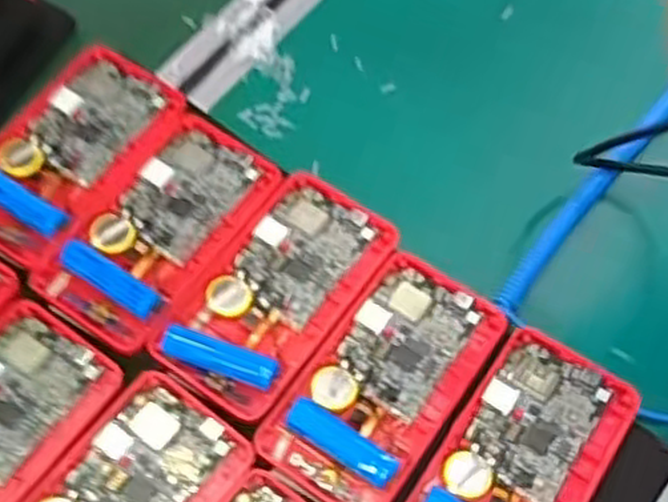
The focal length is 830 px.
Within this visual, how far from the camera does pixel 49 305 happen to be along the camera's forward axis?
368 mm

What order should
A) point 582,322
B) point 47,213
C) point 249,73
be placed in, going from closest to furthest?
1. point 47,213
2. point 249,73
3. point 582,322

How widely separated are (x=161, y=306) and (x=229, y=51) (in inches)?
7.77

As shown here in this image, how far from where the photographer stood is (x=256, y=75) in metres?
0.488

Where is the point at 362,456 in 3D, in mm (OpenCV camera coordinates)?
(12, 88, 347)

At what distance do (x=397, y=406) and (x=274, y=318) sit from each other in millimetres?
68

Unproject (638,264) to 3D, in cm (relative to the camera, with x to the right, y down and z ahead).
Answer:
(19.7, 1.1, 55.8)

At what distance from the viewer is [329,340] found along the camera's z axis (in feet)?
1.226

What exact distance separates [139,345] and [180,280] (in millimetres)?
38

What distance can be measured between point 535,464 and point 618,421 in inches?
1.75

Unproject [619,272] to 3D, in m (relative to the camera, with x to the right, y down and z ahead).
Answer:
(0.186, 0.016, 0.562)

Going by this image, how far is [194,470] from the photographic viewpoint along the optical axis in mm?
340

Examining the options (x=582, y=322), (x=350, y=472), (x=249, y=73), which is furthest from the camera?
(x=582, y=322)

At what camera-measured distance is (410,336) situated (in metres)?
0.379

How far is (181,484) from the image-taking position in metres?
0.336

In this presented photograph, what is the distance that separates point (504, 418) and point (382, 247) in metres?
0.098

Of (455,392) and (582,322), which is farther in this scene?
(582,322)

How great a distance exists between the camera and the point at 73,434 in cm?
33.9

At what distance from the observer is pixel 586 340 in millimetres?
577

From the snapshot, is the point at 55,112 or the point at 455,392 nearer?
the point at 455,392

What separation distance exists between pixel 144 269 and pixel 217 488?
0.109m

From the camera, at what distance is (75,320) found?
36.4 centimetres
